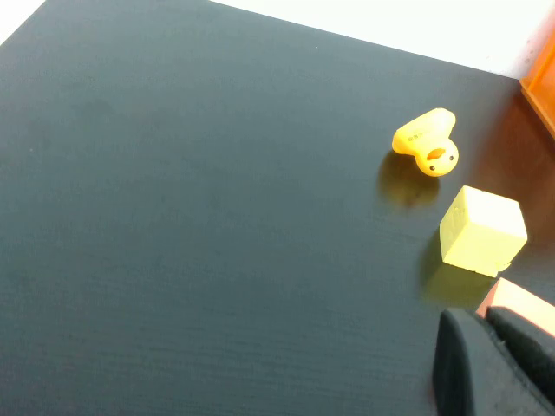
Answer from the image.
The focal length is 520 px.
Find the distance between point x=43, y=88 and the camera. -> Maybe 36.6 centimetres.
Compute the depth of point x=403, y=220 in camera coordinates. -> It's roughly 35.4 centimetres from the lens.
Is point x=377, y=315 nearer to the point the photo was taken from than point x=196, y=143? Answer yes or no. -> yes
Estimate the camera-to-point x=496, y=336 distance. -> Looks like 9.6 centimetres.
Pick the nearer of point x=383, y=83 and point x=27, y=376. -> Going with point x=27, y=376.
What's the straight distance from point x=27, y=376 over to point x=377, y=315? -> I get 17.2 centimetres.
